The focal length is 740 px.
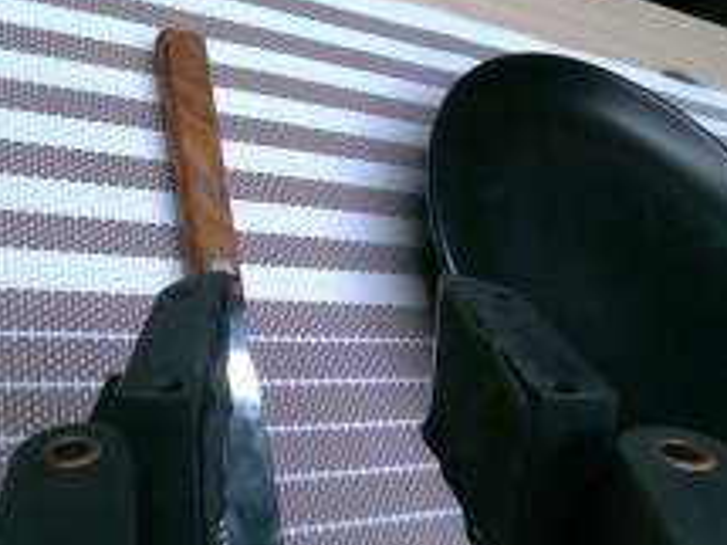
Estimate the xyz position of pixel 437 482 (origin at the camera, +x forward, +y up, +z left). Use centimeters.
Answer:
(20.1, -5.7, -2.0)

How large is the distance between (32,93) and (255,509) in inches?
5.11

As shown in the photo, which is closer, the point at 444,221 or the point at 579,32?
the point at 444,221

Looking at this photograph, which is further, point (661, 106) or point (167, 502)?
point (661, 106)

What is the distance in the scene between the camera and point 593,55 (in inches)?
15.37

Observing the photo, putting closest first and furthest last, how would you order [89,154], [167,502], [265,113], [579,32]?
[167,502]
[89,154]
[265,113]
[579,32]

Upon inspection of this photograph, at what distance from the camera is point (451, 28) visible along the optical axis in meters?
0.333

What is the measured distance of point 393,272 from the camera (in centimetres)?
23.5

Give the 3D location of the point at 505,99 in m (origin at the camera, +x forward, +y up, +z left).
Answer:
(0.282, 0.064, -0.051)

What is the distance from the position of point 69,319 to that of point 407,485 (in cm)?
9.7

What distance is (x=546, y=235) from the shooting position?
0.891ft

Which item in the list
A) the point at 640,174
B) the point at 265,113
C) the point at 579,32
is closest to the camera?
the point at 265,113

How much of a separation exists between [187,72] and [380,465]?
0.131 metres

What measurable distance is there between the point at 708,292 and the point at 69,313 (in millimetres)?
244

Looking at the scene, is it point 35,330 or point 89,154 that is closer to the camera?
point 35,330

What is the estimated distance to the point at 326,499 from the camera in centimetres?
18.1

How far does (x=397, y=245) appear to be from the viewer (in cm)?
24.2

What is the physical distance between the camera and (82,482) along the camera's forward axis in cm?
6.3

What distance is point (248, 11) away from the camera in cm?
26.7

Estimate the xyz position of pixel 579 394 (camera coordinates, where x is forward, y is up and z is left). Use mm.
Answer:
(77, -12, -22)

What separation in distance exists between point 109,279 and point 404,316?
9.0cm

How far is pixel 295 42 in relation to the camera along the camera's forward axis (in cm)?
27.2

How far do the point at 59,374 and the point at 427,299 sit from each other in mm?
117
